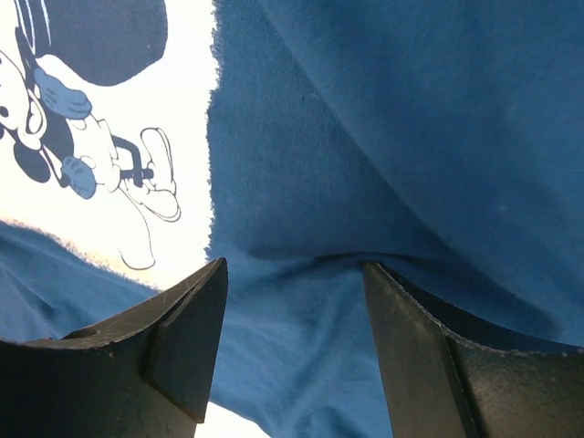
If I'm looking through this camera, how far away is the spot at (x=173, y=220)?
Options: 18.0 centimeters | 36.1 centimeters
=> 18.0 centimeters
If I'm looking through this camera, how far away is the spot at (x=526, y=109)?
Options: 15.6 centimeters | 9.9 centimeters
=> 9.9 centimeters
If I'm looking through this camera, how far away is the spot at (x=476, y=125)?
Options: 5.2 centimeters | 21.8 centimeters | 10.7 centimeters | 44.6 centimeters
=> 10.7 centimeters
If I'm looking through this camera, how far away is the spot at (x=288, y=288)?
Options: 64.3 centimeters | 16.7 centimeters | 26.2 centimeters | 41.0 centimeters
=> 16.7 centimeters
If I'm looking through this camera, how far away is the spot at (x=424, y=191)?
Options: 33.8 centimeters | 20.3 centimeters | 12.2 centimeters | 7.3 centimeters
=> 12.2 centimeters
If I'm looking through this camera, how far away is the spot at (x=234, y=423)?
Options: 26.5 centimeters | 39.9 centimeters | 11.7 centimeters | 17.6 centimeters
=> 26.5 centimeters
